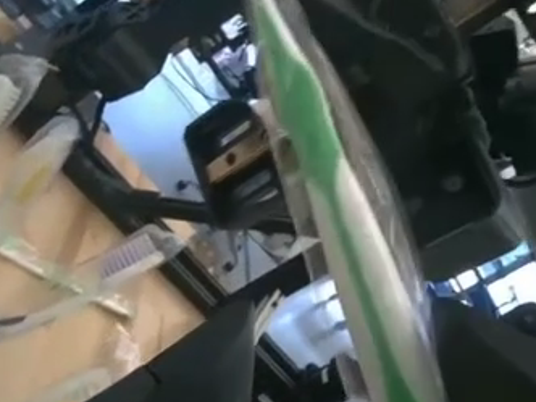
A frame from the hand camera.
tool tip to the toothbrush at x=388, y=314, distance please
It's 1.5 centimeters.
